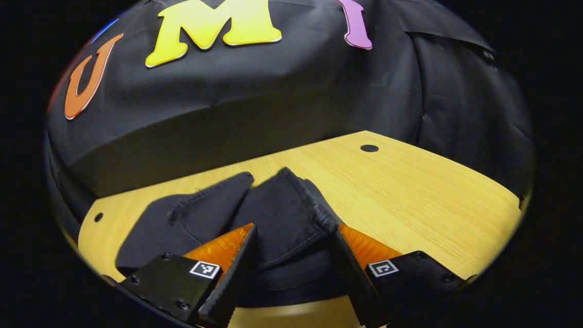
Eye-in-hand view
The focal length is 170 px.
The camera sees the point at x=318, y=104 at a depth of 40.3 centimeters.
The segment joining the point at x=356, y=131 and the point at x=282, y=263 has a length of 49.2 centimeters.
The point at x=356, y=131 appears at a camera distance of 50.5 centimeters.
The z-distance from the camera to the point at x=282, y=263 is 13.4 centimeters.
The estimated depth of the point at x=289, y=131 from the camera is 41.1 centimeters.
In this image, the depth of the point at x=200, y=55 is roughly 22.8 centimeters.
